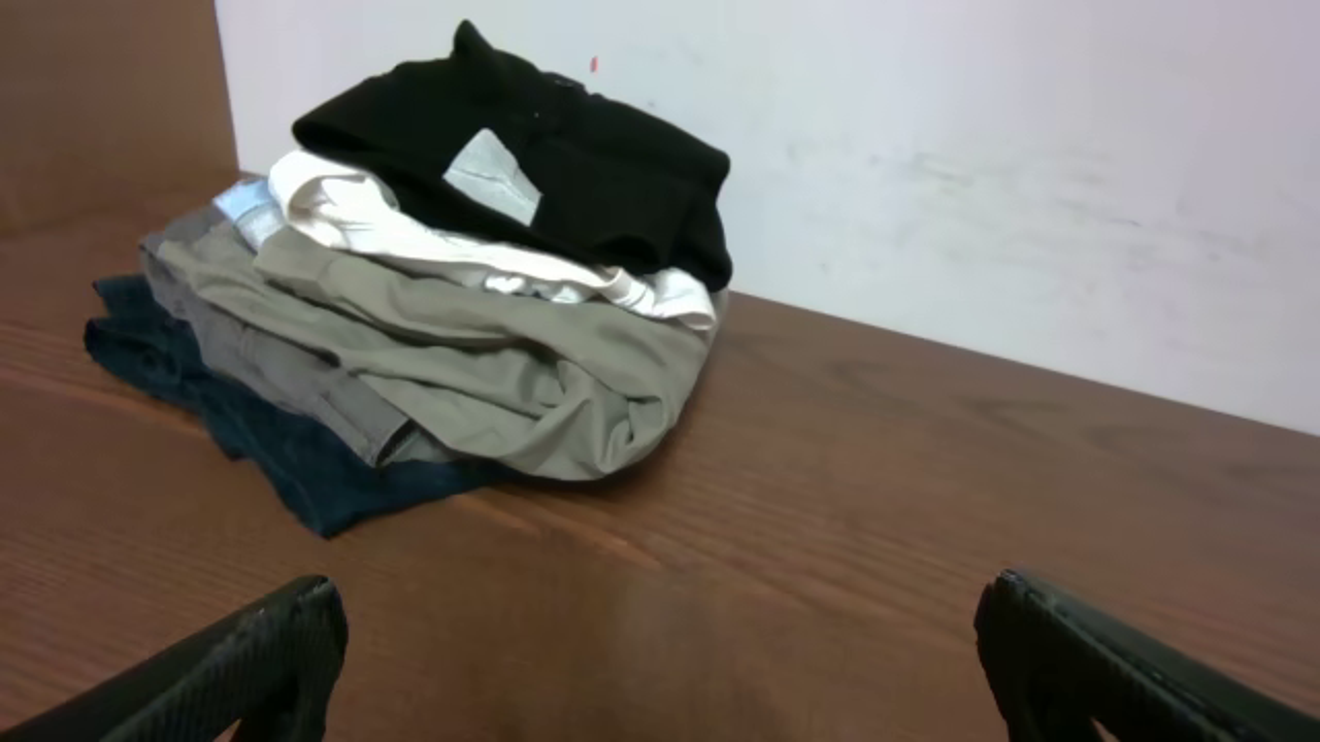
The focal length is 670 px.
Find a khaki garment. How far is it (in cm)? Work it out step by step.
Position in the image: (543, 384)
Opposite edges: (217, 306), (677, 414)
Span in the image = sqrt((677 - 217)**2 + (414 - 306)**2) = 473 px
Physical span ~ 23.7 cm
Depth = focal length * physical span / span in the image = 670 * 23.7 / 473 = 33.6 cm
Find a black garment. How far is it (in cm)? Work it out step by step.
Position in the image: (625, 174)
Opposite edges: (364, 81), (730, 266)
Span in the image = sqrt((730 - 364)**2 + (266 - 81)**2) = 410 px
Physical span ~ 23.3 cm
Depth = focal length * physical span / span in the image = 670 * 23.3 / 410 = 38.1 cm
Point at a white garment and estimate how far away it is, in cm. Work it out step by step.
Position in the image: (337, 205)
Opposite edges: (268, 184), (715, 325)
Span in the image = sqrt((715 - 268)**2 + (325 - 184)**2) = 469 px
Physical span ~ 24.6 cm
Depth = focal length * physical span / span in the image = 670 * 24.6 / 469 = 35.1 cm
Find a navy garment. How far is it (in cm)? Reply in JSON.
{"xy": [333, 487], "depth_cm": 30.6}
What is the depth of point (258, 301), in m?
0.329
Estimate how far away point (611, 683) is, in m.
0.267
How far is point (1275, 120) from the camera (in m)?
0.482
